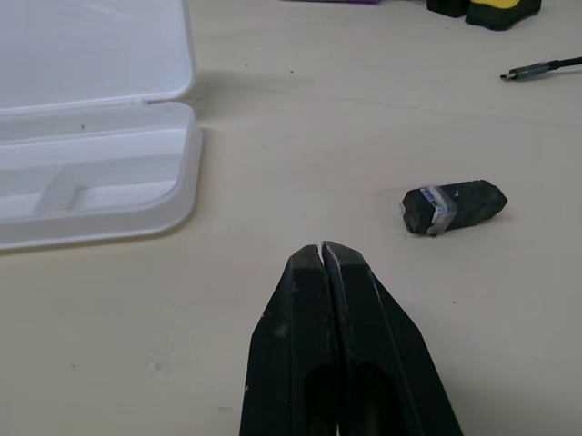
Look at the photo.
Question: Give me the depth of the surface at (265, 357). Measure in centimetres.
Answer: 6.1

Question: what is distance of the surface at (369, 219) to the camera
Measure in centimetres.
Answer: 16.5

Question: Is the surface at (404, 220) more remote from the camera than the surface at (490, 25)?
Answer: no

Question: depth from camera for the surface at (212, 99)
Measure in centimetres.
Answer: 24.6

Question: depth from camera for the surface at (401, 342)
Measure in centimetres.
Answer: 6.3

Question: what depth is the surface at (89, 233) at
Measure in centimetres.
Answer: 15.9

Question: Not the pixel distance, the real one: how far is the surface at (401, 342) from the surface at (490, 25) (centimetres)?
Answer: 37.0

